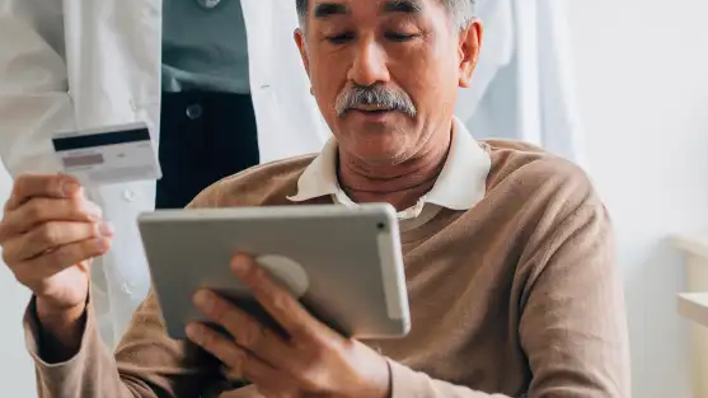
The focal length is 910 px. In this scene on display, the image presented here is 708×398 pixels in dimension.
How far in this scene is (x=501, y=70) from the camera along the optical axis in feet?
5.84

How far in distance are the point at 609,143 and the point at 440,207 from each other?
4.36 feet

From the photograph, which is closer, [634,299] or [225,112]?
[225,112]

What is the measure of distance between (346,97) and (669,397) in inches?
63.4

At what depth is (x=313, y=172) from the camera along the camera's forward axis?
3.88 ft

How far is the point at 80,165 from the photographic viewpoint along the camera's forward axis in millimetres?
822

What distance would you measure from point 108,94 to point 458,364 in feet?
2.67

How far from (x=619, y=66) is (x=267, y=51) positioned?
109 cm

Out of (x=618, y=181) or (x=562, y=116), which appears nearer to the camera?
(x=562, y=116)

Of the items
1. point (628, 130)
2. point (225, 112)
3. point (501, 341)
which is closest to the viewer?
point (501, 341)

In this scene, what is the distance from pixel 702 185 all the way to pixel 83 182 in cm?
185

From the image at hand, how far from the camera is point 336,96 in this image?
3.55 ft

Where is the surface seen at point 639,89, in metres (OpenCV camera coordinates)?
(0.71, -0.27, 2.28)

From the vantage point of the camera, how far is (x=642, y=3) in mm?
2272

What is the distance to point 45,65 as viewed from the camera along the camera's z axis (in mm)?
1539

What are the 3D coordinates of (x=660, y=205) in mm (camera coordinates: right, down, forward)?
(760, 15, 2302)

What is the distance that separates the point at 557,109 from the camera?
1765 mm

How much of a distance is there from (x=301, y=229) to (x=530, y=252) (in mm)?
384

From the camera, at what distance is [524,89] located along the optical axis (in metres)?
1.74

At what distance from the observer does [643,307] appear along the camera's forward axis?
90.9 inches

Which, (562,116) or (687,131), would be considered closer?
(562,116)

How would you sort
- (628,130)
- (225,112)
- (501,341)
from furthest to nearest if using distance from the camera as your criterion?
(628,130), (225,112), (501,341)

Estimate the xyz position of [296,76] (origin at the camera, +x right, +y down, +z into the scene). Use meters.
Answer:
(-0.10, -0.22, 1.60)
